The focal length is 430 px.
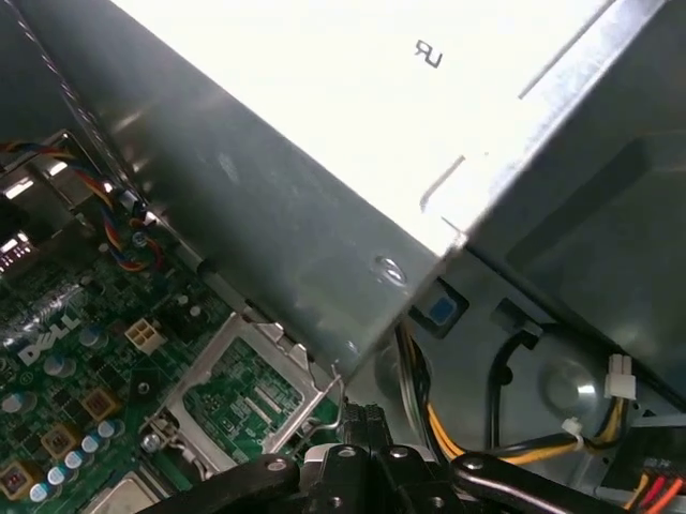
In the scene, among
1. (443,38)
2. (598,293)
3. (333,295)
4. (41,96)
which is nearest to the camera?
(443,38)

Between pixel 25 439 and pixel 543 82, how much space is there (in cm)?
21.1

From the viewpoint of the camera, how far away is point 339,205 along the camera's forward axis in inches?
2.62

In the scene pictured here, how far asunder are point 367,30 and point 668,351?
0.606 ft

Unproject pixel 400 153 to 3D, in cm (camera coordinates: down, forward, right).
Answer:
(-1.6, 6.3, 0.8)

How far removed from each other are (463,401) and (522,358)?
37 mm

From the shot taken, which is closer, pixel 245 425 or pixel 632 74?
pixel 632 74

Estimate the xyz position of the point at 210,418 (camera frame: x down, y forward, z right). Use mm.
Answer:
(65, 176, -56)

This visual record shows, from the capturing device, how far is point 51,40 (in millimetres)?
118

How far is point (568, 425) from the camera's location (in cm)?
14.1

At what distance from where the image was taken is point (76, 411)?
171mm

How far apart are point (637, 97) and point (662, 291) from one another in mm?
77

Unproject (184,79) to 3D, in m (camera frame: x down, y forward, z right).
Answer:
(-0.032, 0.074, -0.028)

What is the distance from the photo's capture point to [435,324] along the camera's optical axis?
0.21 m

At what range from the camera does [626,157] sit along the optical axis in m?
0.13

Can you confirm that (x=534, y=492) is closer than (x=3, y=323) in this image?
Yes

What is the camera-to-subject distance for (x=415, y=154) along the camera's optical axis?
0.06 metres

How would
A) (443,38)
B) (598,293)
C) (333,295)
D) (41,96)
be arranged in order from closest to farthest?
(443,38) → (333,295) → (41,96) → (598,293)

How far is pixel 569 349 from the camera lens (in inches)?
8.24

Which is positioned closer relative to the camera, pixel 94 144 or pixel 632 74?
pixel 632 74

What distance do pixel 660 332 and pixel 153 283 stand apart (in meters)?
0.22

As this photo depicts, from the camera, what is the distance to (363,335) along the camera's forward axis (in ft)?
0.36

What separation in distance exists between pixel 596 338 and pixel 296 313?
0.495ft
